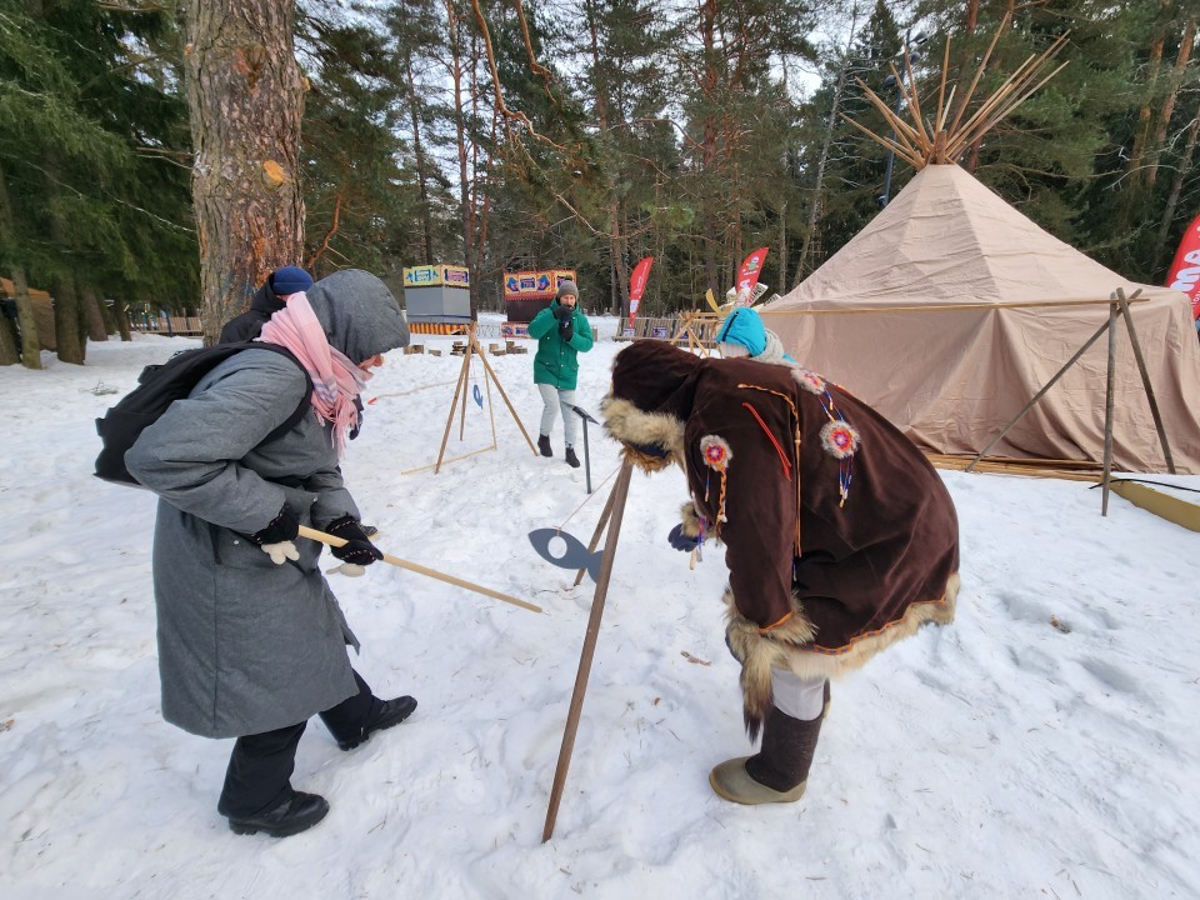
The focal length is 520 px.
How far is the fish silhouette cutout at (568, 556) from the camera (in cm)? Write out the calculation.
Endpoints: (528, 535), (601, 564)
Real size: about 37.8 cm
Size in the image = sqrt((601 - 528)^2 + (564 - 535)^2) = 79 px
Distance from the camera = focal length * real size / size in the image = 520 * 37.8 / 79 = 248.8 cm
